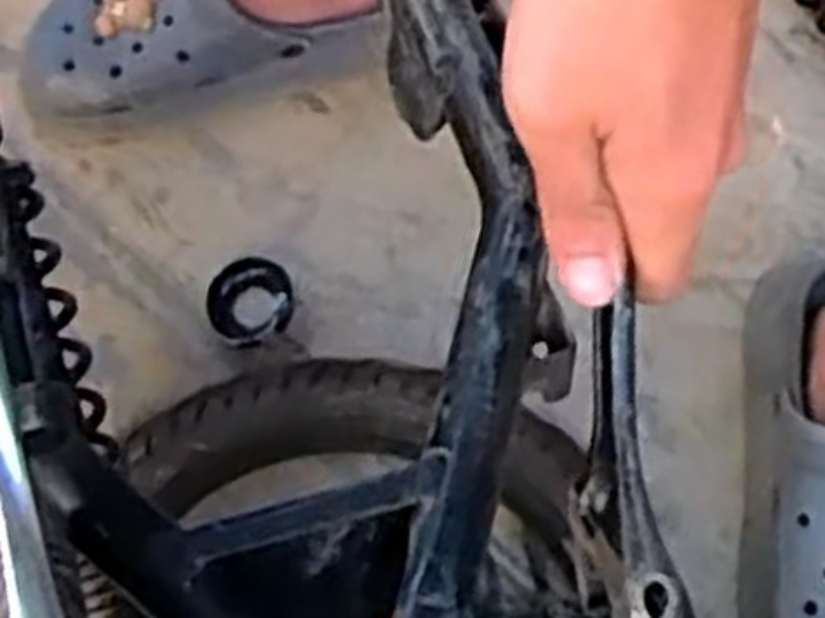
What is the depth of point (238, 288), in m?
0.812
